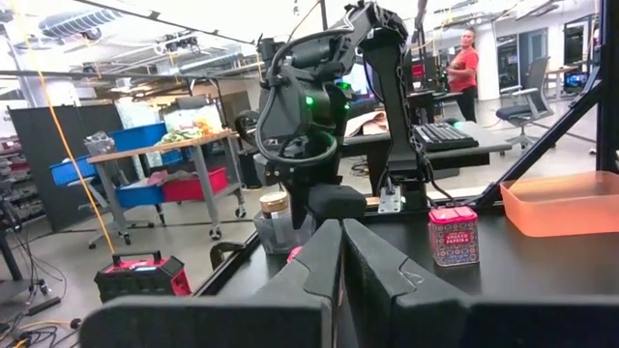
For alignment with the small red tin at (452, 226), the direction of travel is right.
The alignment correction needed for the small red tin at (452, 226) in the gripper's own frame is 20.5 centimeters to the right and 18.2 centimeters down.
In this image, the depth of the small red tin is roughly 48.3 centimeters.
